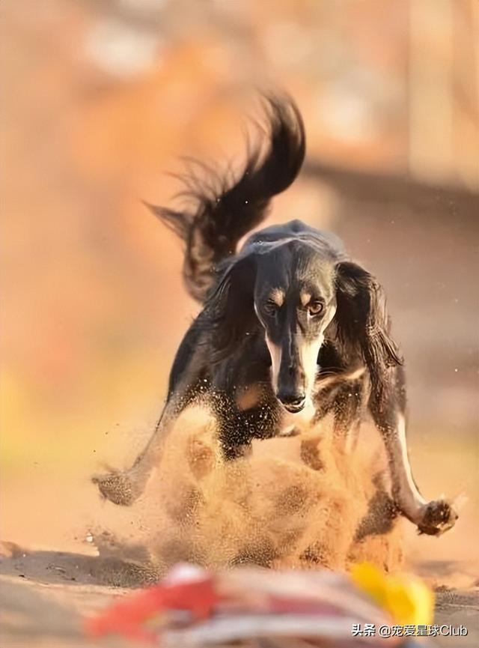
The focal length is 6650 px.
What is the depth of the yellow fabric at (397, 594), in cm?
902.4
